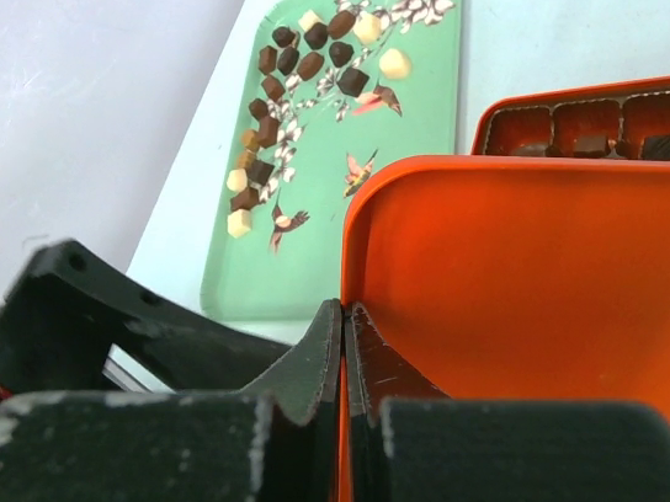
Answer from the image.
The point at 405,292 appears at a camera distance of 14.4 centimetres.
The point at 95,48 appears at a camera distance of 66.5 centimetres.
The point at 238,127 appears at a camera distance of 62.1 centimetres.
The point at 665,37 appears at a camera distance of 34.2 centimetres.
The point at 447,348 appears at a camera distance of 15.5 centimetres.
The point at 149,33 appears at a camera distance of 71.2 centimetres.
